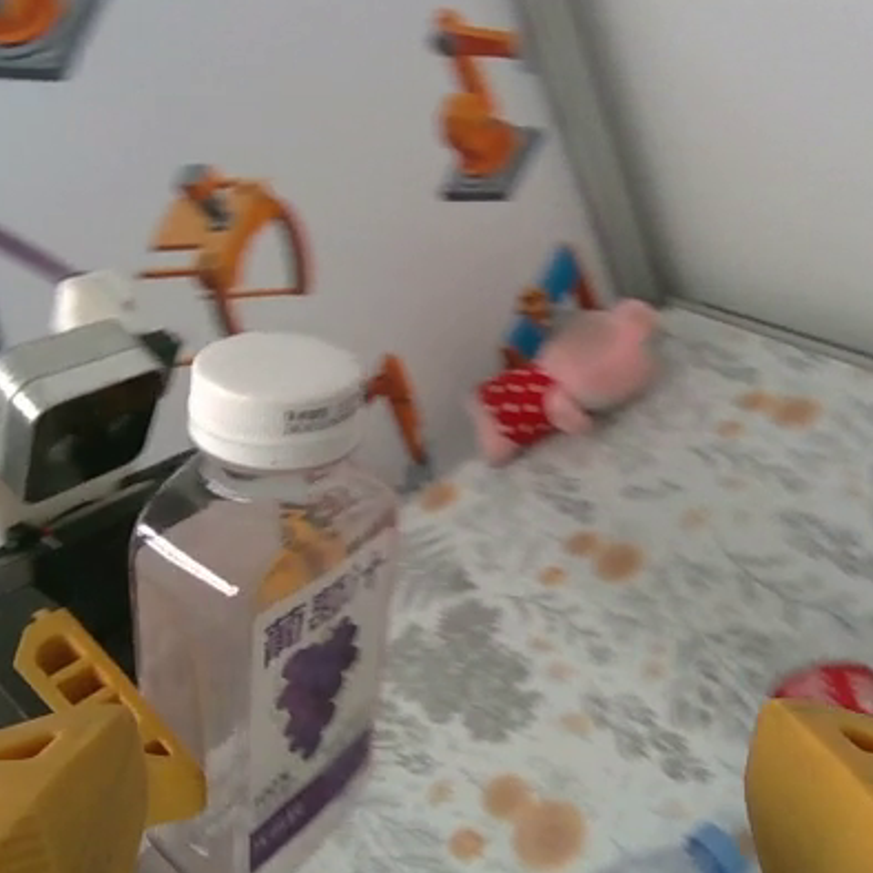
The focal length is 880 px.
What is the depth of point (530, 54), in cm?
83.6
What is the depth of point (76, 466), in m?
0.247
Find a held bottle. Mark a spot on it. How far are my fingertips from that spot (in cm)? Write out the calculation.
Where the fingertips would meet: pixel (446, 746), depth ≈ 9.4 cm
Held bottle: pixel (273, 630), depth ≈ 20.2 cm
Ahead = object depth − fingertip depth = 20.2 − 9.4 = 10.8 cm
Right of the fingertips ≈ -3.9 cm
Down from the fingertips ≈ 1.3 cm
Straight-line distance = √(ahead² + right² + down²) = √(10.8² + (-3.9)² + 1.3²) = 11.6 cm
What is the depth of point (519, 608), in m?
0.692
